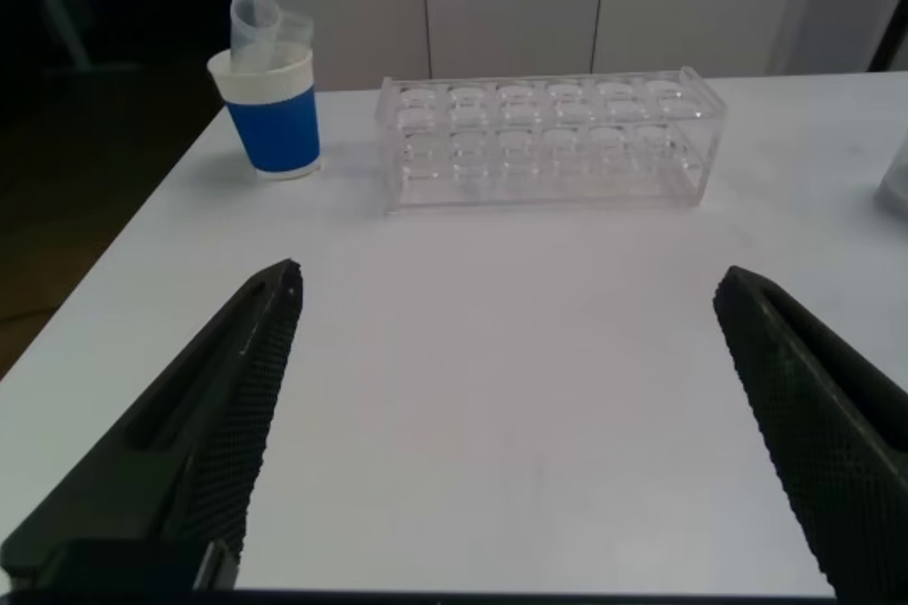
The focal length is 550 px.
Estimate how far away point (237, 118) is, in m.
0.420
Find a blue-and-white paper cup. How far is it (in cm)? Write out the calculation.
Location: (268, 98)
Endpoints: (232, 116), (315, 109)
Size in the image = sqrt((315 - 232)^2 + (116 - 109)^2) = 83 px
Physical size: about 6.4 cm
Depth = focal length * physical size / size in the image = 550 * 6.4 / 83 = 42.4 cm
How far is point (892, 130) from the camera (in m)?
0.480
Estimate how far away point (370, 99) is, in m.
0.574
